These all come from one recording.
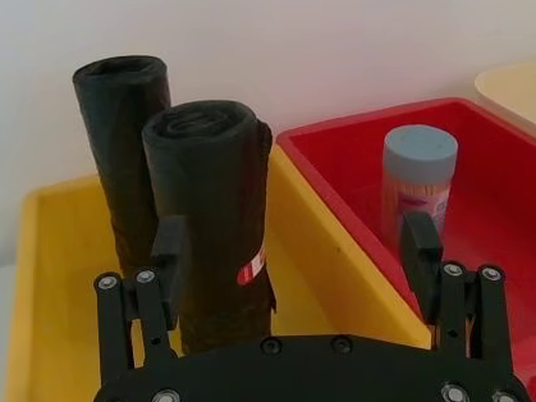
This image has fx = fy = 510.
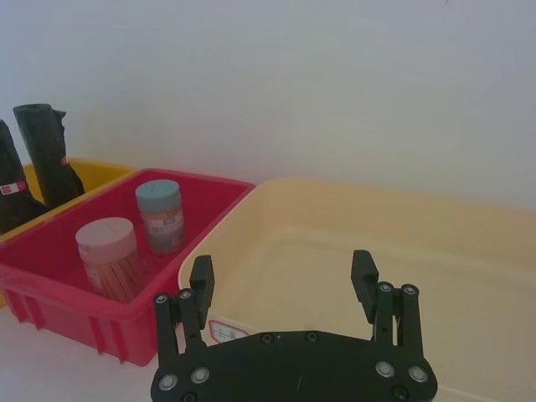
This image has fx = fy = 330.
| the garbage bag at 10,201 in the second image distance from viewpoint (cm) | 35.8 |
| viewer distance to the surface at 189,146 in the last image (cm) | 48.7 |
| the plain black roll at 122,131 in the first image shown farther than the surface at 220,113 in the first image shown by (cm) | 4.7 |
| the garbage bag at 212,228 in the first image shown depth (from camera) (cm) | 21.7 |
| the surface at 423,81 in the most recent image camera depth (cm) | 34.1 |
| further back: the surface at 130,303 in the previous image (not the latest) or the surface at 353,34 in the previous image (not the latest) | surface at 353,34 in the previous image (not the latest) |
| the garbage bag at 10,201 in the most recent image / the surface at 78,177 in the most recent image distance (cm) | 12.2 |
